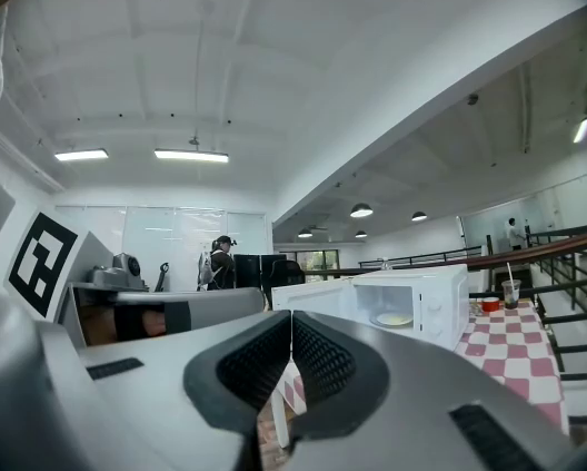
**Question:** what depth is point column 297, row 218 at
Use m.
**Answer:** That's 5.904 metres.

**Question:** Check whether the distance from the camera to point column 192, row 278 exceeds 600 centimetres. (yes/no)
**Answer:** no

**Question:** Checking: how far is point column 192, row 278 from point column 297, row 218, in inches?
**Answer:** Best guess: 153.4 inches.

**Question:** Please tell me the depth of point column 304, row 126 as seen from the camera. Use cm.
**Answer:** I'd estimate 261.1 centimetres.

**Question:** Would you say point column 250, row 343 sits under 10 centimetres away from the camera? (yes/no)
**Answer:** yes

